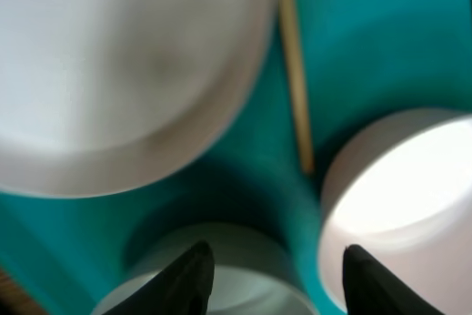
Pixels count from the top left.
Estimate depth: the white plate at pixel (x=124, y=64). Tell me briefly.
About 12.8 centimeters from the camera.

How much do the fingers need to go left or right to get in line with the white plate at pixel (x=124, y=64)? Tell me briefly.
From here, 6.7 centimeters left.

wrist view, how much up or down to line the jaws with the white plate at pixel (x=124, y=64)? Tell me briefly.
5.1 centimeters up in the wrist view.

